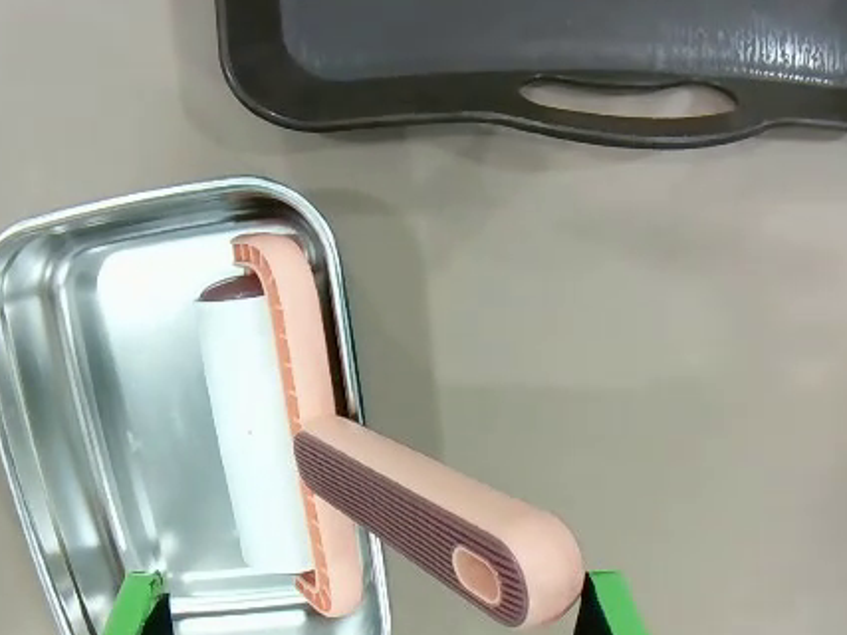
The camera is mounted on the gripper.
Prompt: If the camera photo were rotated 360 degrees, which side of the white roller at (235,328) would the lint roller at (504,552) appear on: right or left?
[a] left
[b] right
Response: b

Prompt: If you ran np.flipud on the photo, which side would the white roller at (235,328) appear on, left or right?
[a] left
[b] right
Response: a

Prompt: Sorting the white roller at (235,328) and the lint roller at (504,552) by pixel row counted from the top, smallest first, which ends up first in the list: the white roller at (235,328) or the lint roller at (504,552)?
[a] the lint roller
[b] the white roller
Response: b

